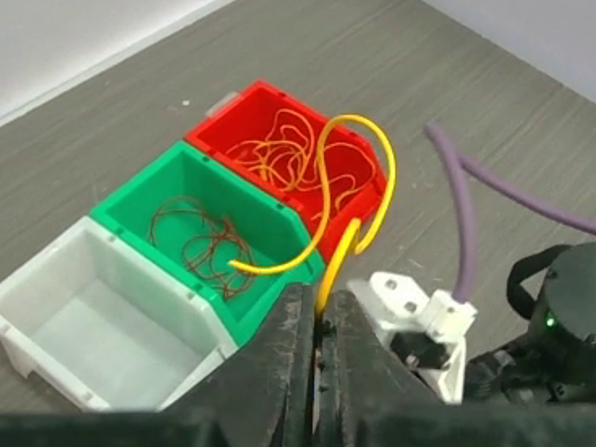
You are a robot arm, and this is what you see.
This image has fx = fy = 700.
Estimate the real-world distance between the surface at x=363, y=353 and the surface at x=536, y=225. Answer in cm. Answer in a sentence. The distance separating the surface at x=363, y=353 and the surface at x=536, y=225 is roughly 70.8 cm.
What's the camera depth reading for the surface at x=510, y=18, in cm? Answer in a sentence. By my estimate, the surface at x=510, y=18 is 93.8 cm from the camera.
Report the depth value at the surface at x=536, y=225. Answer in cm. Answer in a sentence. From where the picture was taken, the surface at x=536, y=225 is about 76.1 cm away.
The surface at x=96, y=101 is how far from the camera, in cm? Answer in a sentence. Measured from the camera, the surface at x=96, y=101 is 81.3 cm away.
